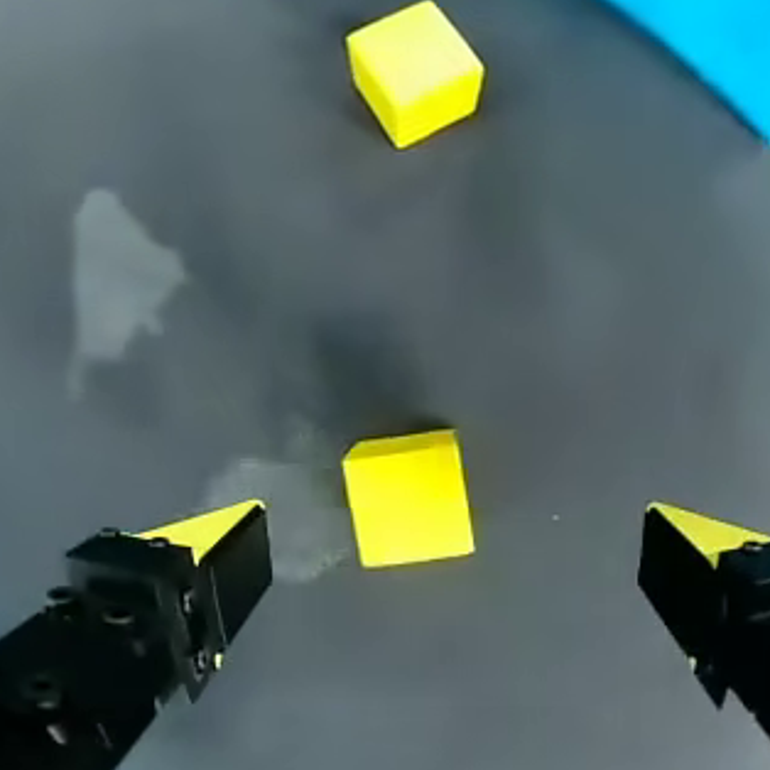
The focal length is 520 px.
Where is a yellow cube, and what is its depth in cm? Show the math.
Location: (408, 496)
Edge pixels: (349, 508), (468, 491)
Span in the image = sqrt((468 - 349)^2 + (508 - 491)^2) = 120 px
True span: about 3.0 cm
Distance from the camera = focal length * true span / span in the image = 520 * 3.0 / 120 = 13.0 cm
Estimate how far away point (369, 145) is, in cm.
16.2
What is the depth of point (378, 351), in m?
0.16
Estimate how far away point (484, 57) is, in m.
0.17
